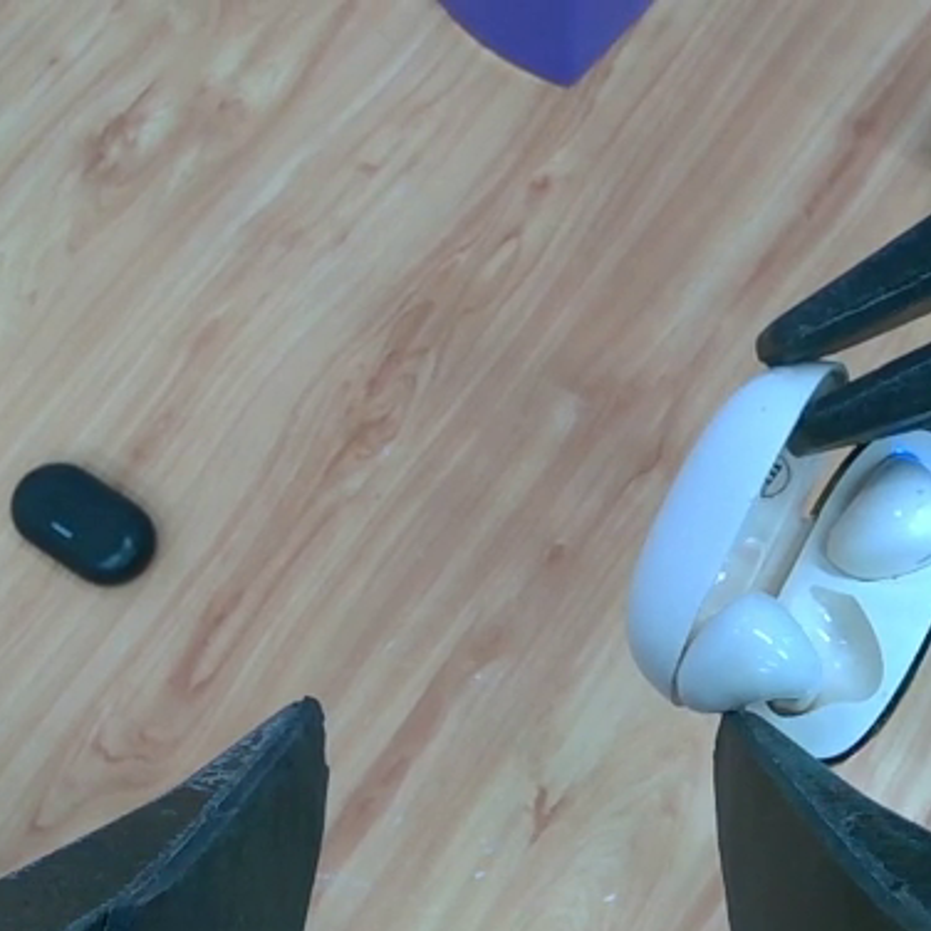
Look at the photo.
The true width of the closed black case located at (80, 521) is 0.04 meters.
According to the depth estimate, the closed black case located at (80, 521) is 0.45 meters from the camera.
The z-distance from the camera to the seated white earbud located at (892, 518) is 0.14 meters.
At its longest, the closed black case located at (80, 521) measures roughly 0.07 meters.
